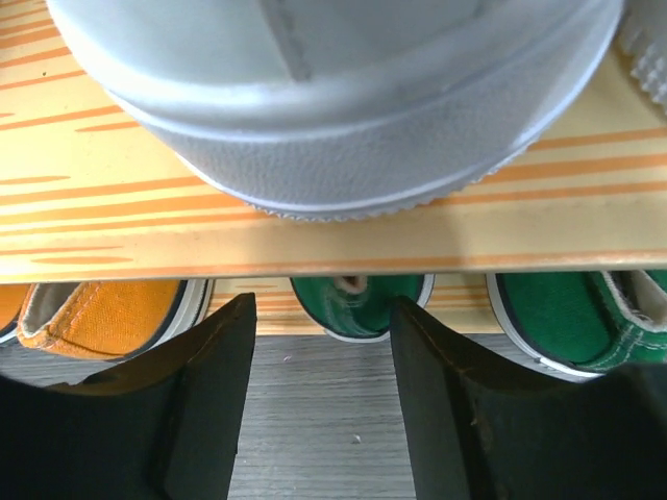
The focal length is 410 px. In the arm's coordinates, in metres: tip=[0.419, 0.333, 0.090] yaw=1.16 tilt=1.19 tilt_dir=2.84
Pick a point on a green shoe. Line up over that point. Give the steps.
Green shoe: at (359, 302)
Going straight down, the gripper lands at: (321, 303)
Gap right in the picture ≈ 0.015 m
Gap up in the picture ≈ -0.001 m
Picture right, in the arm's axes = (cos(yaw), sin(yaw)) = (cos(1.16), sin(1.16)) = (0.399, 0.917)
Picture up, in the arm's axes = (-sin(yaw), cos(yaw)) = (-0.917, 0.399)
Move = gap right · picture right + gap up · picture up = 0.015 · (0.399, 0.917) + (-0.001) · (-0.917, 0.399) = (0.007, 0.013) m
Target = tip + move = (0.419, 0.333) + (0.007, 0.013) = (0.426, 0.346) m
Distance to move = √(0.007² + 0.013²) = 0.015 m
Lined up already (within 0.02 m)? 0.015 < 0.02, so yes
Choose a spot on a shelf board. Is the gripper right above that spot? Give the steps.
Shelf board: at (313, 234)
Going straight down, the gripper lands at: (321, 303)
Gap right in the picture ≈ 0.020 m
Gap up in the picture ≈ -0.004 m
Picture right, in the arm's axes = (cos(yaw), sin(yaw)) = (cos(1.16), sin(1.16)) = (0.399, 0.917)
Picture up, in the arm's axes = (-sin(yaw), cos(yaw)) = (-0.917, 0.399)
Move = gap right · picture right + gap up · picture up = 0.020 · (0.399, 0.917) + (-0.004) · (-0.917, 0.399) = (0.012, 0.017) m
Target = tip + move = (0.419, 0.333) + (0.012, 0.017) = (0.431, 0.350) m
Distance to move = √(0.012² + 0.017²) = 0.021 m
Lined up (within 0.02 m)? 0.021 ≥ 0.02, so no
